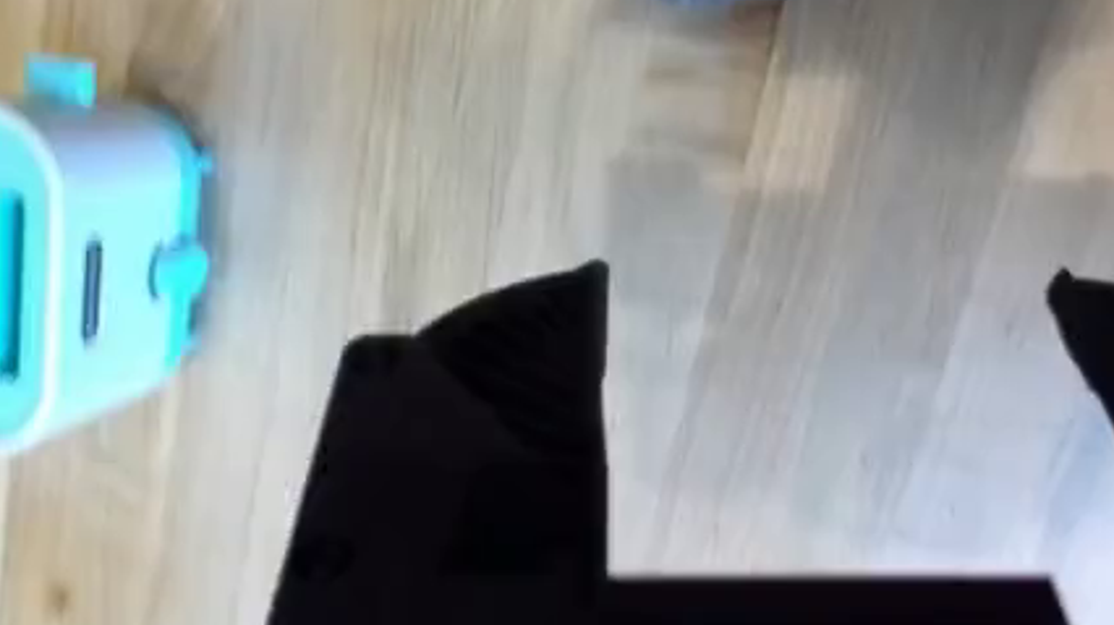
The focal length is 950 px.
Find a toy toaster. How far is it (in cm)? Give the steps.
Pixel: (58, 176)
Edges: (62, 58), (62, 430)
Apparent size = 430 - 58 = 372 px
Actual size ≈ 14.2 cm
Depth = focal length · actual size / apparent size = 950 · 14.2 / 372 = 36.3 cm
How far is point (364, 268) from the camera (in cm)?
41.2
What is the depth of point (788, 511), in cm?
38.6
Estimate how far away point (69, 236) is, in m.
0.341
